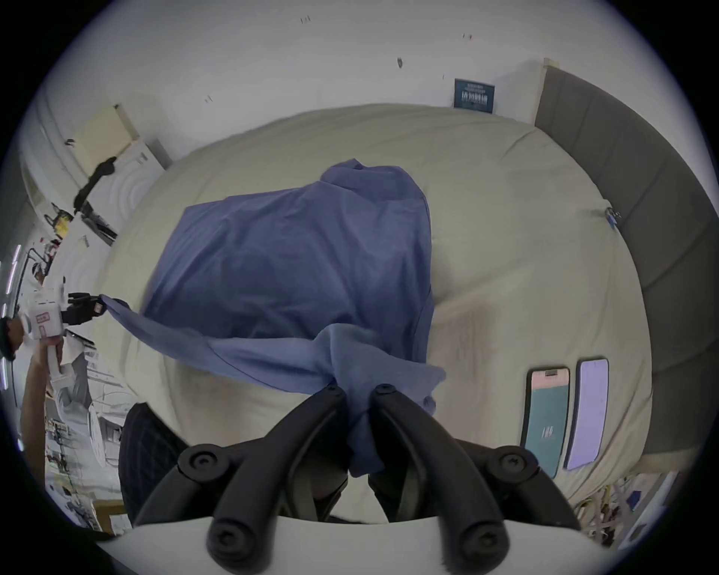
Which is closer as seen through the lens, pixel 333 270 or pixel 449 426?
pixel 449 426

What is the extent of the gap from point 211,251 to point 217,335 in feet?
0.604

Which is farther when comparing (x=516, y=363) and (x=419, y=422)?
(x=516, y=363)

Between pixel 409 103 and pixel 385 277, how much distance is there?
893mm

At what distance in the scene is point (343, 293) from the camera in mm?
272

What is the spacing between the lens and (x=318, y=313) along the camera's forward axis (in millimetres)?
265

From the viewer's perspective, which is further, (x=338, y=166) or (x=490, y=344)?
(x=338, y=166)

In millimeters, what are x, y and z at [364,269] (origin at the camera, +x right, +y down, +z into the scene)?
(7, -24, 283)

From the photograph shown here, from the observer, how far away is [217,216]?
42.2cm

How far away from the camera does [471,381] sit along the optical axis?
0.216 meters

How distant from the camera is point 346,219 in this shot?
32.8cm

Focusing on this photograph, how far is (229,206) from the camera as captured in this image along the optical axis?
428 millimetres

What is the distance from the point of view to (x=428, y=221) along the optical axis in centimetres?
30.9

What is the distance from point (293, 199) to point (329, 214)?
0.099 metres

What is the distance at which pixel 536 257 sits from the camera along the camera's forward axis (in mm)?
255

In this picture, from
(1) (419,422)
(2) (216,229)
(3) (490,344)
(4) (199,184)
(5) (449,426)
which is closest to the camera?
(1) (419,422)

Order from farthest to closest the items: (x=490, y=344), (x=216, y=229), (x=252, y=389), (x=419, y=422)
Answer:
1. (x=216, y=229)
2. (x=252, y=389)
3. (x=490, y=344)
4. (x=419, y=422)

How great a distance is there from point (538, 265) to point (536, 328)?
3.91 inches

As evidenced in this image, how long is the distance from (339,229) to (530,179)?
0.425 metres

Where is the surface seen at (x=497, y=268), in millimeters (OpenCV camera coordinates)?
(197, -28, 263)

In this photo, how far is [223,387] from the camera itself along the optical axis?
255 mm

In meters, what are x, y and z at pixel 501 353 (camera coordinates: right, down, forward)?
(0.178, 0.082, 0.222)

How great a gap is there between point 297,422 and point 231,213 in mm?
478
